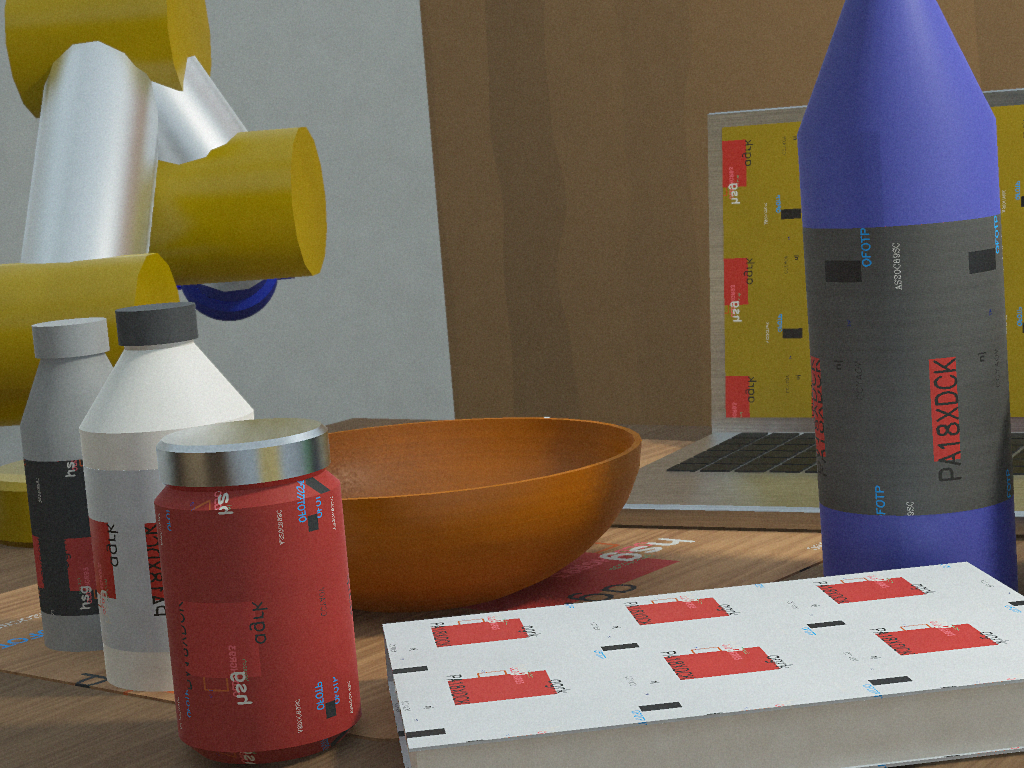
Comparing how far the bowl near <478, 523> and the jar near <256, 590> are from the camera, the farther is the bowl.
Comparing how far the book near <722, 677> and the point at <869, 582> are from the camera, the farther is the point at <869, 582>.
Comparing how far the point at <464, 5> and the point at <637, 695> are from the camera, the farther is the point at <464, 5>.
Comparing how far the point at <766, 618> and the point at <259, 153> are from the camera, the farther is the point at <259, 153>.
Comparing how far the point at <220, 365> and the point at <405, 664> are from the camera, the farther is the point at <220, 365>.
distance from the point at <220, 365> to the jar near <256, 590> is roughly 292.1 centimeters
